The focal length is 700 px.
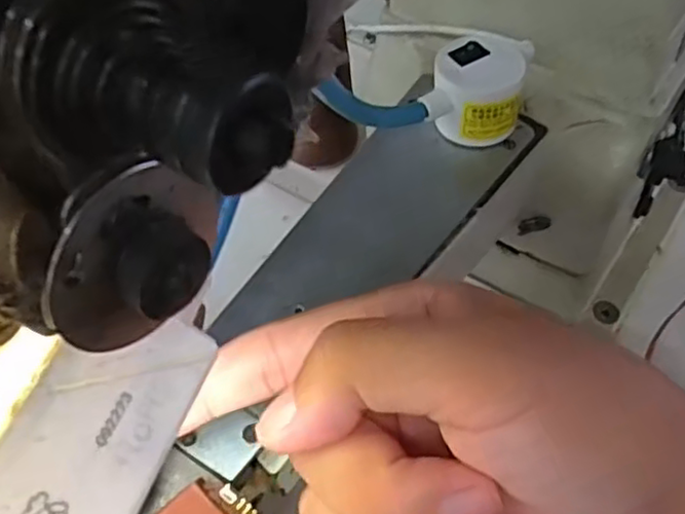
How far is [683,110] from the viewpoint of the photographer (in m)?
0.340

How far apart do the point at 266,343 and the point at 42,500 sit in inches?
3.74

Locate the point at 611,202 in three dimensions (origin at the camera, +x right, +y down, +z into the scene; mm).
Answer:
(126, -26, 321)

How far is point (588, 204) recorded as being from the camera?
0.327 metres

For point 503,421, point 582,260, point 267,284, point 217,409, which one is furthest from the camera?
point 582,260

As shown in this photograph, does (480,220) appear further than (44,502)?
Yes

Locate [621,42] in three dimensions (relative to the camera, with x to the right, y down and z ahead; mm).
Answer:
(115, -88, 282)

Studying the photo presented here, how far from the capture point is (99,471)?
0.353 ft

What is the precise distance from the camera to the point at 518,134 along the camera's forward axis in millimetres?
295

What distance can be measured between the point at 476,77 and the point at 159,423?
206 millimetres

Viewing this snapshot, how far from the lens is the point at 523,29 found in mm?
308

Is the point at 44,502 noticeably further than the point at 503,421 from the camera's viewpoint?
No

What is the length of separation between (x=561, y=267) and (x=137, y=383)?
0.292 m

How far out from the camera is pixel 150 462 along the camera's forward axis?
113 mm

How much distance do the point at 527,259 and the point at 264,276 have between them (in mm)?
173

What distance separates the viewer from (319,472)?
171 millimetres

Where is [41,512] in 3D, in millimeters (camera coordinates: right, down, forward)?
(-42, 36, 102)

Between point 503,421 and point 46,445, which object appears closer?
point 46,445

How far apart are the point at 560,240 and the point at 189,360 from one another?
27.2 centimetres

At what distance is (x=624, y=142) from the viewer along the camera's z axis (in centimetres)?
30.5

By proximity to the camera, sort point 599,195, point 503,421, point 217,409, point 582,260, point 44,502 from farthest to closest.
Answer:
point 582,260 > point 599,195 > point 217,409 > point 503,421 > point 44,502

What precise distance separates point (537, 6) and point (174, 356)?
0.245m

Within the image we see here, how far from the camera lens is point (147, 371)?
11.6 centimetres
